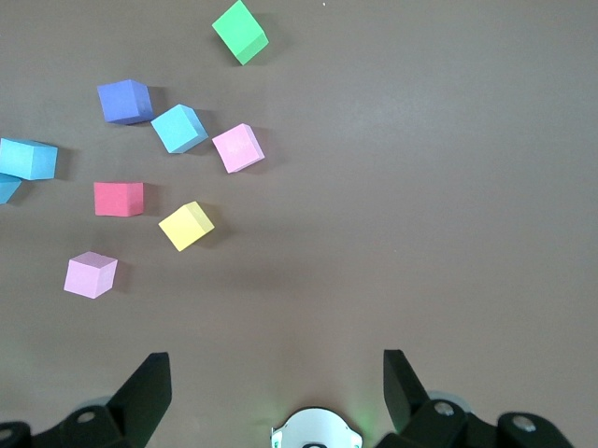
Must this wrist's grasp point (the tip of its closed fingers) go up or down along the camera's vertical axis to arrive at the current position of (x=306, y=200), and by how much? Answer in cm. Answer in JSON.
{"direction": "up", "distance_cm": 10.7}

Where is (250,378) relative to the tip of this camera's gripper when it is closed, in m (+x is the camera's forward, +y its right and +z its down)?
(0.586, -0.094, 0.259)

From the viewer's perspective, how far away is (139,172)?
2.245 ft

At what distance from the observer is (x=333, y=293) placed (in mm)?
704

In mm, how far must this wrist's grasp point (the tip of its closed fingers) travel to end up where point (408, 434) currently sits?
82

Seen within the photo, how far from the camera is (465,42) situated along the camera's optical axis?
1.997 ft

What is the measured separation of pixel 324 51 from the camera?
626mm

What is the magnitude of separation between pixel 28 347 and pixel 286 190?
0.655 meters

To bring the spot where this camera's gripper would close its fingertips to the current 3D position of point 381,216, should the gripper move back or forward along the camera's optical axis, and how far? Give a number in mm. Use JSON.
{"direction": "forward", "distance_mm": 508}

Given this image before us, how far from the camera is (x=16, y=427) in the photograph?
0.323 ft

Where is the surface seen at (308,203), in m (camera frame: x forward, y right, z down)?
(0.676, 0.014, -0.040)

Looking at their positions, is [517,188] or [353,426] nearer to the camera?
[517,188]

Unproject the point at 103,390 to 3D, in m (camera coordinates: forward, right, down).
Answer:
(0.778, -0.430, 0.359)

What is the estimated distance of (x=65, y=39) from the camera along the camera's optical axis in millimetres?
648

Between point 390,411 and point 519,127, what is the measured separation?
64.8cm

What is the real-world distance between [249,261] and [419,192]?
0.344m

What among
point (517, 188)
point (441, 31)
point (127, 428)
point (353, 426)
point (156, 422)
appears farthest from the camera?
point (353, 426)

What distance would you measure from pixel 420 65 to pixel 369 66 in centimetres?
8.8

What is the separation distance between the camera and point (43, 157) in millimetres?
653

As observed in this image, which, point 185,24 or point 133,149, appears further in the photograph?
point 133,149

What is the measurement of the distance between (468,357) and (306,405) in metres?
0.343

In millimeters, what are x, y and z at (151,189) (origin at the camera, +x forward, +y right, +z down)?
(689, -286, -70)

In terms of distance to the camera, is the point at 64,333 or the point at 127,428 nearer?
the point at 127,428

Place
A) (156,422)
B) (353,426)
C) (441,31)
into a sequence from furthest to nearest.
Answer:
(353,426) > (441,31) > (156,422)

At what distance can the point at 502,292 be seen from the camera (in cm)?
68.4

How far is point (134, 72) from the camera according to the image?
0.651 m

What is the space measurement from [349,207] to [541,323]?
435 millimetres
